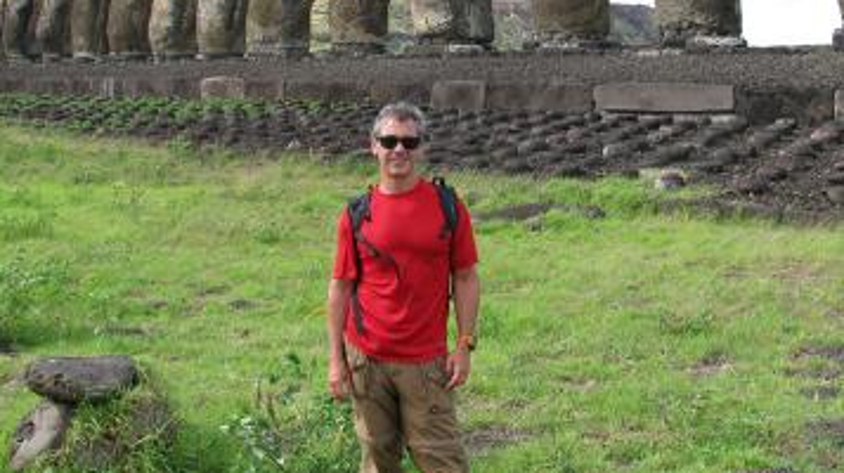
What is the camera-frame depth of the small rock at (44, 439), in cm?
410.5
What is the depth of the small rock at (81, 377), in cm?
406.2
